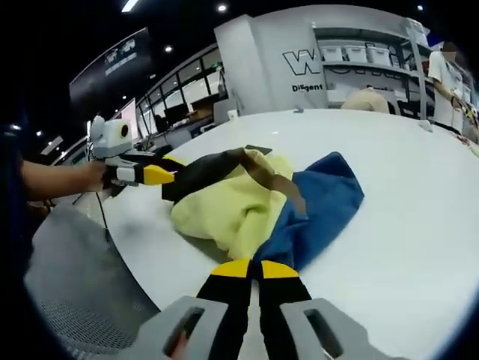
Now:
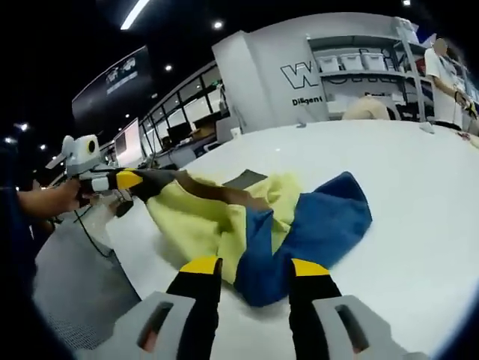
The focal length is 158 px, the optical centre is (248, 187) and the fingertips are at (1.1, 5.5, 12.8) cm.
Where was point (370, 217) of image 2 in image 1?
[361, 193]
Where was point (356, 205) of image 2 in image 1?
[347, 182]
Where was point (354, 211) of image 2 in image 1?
[345, 187]
